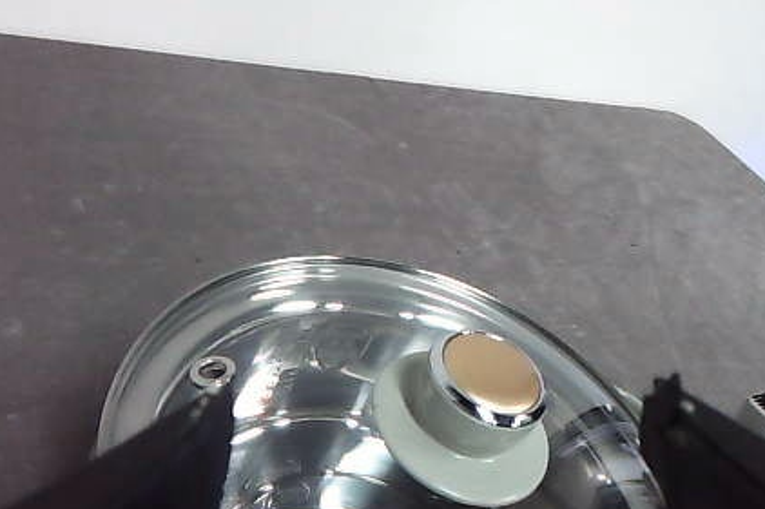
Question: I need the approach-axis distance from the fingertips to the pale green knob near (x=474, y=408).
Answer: Measured along the approach axis, the fingertips are short of the pale green knob near (x=474, y=408) by 13.1 cm.

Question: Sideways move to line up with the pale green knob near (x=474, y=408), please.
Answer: To line the gripper up with the pale green knob near (x=474, y=408), it needs to move 1.1 cm right.

